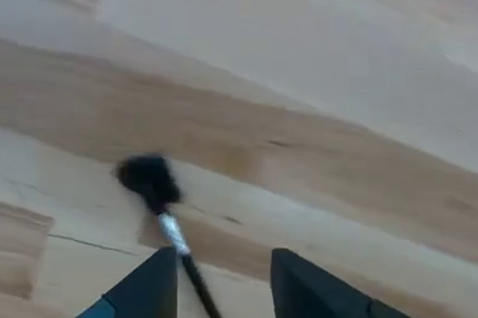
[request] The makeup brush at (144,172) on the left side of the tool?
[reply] Yes.
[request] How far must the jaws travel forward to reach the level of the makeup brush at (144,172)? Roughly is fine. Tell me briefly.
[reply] The approach-axis offset between the TCP and the makeup brush at (144,172) is 8 cm.
